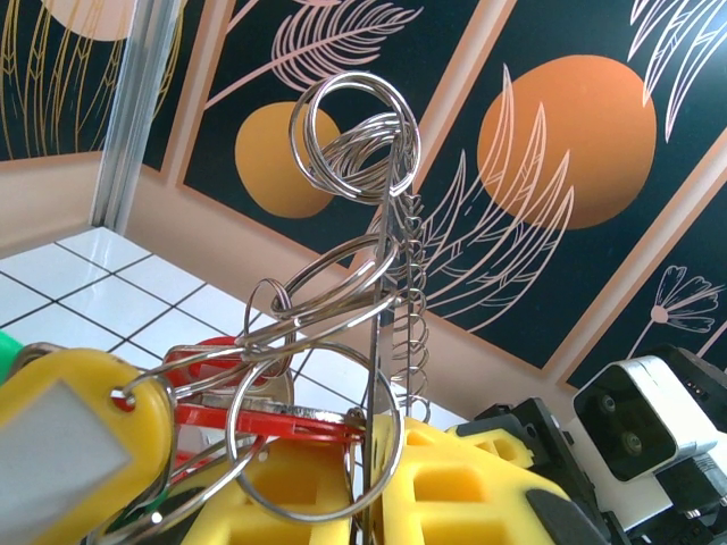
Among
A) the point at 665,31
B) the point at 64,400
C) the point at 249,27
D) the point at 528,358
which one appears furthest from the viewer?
the point at 528,358

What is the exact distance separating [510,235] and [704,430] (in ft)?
1.66

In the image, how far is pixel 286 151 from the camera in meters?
0.69

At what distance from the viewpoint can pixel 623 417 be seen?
0.19 metres

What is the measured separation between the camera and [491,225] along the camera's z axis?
66.2cm

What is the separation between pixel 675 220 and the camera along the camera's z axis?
23.95 inches

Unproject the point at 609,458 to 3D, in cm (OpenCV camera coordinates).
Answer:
(11.2, 8.2, 20.0)

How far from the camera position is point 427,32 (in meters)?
0.59

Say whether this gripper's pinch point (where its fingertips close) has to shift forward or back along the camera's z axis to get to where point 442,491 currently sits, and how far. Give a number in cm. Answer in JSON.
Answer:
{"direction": "back", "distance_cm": 2.0}

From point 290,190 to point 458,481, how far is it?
2.196 ft

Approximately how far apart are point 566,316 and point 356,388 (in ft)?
1.11

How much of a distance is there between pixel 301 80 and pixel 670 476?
62.8 centimetres

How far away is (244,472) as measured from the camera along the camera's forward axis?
0.07 metres

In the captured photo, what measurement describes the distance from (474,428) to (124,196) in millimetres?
732

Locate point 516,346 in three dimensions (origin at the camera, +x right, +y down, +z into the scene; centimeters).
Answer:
(24.7, 11.5, 71.6)

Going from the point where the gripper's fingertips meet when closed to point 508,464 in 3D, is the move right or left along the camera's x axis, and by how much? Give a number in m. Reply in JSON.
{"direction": "right", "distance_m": 0.022}

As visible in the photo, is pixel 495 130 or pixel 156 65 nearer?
pixel 495 130

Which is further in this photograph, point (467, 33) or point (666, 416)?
point (467, 33)

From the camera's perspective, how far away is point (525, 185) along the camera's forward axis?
63.3 cm

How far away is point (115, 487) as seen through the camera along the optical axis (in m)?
0.08

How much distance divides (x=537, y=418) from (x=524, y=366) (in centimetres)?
52.4

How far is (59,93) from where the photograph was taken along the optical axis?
57.6 cm

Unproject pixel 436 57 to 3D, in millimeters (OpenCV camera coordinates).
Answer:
(101, -293, 601)

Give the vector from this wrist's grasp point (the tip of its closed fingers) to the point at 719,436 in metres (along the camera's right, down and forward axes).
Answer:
(0.144, 0.031, 0.087)

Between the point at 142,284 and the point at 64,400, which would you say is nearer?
the point at 64,400

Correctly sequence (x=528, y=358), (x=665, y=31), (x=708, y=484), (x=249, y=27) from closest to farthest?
(x=708, y=484), (x=665, y=31), (x=249, y=27), (x=528, y=358)

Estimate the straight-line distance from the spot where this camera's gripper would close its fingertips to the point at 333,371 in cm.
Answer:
58.7
